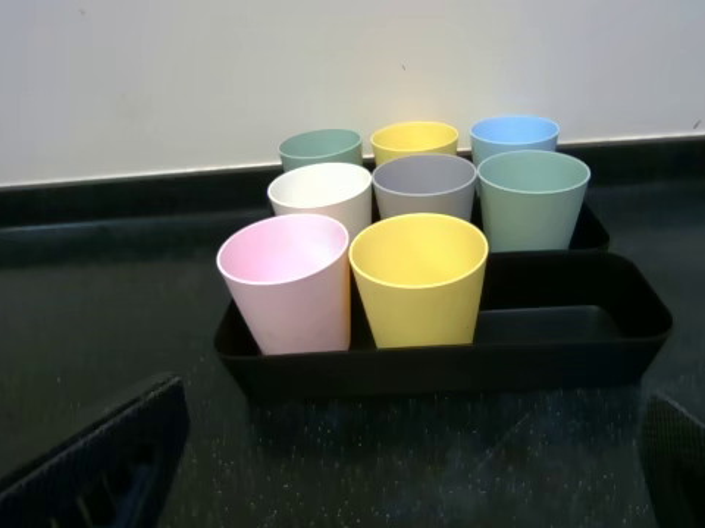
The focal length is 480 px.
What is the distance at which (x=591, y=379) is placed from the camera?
29.7 centimetres

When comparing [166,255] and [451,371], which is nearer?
[451,371]

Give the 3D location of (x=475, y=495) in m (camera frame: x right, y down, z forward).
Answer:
(0.067, 0.126, 0.253)

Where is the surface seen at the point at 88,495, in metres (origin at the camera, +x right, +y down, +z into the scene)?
(-0.042, 0.037, 0.079)

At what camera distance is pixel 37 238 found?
595 millimetres

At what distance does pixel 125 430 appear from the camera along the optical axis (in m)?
0.09

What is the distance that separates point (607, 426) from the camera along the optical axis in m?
0.28

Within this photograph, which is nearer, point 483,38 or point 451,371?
point 451,371

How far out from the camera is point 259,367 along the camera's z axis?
11.91 inches

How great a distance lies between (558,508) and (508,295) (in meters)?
0.16

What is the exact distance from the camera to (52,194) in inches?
23.85

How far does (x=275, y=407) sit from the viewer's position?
32.6 centimetres

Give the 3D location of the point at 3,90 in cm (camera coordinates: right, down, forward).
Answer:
(-39.7, -19.9, 57.3)

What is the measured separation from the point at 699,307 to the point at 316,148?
0.38 m

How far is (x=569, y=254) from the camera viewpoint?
342mm

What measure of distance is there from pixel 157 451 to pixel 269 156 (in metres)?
0.53

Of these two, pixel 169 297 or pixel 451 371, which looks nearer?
pixel 451 371

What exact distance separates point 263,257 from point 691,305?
33.7cm

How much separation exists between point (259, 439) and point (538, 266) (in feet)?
0.76

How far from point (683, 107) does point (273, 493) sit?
581mm

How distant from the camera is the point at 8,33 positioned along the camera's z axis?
0.54m
